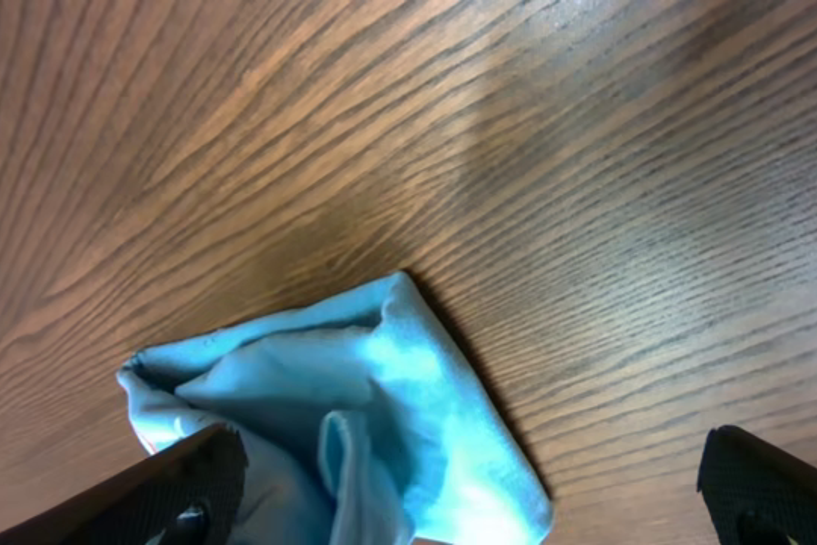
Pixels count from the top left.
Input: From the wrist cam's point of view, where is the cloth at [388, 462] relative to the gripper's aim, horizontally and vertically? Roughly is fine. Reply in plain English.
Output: 4 centimeters to the left and 11 centimeters down, then it's aligned.
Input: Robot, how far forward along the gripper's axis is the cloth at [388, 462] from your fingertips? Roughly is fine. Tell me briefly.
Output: 10 centimeters in the pointing direction.
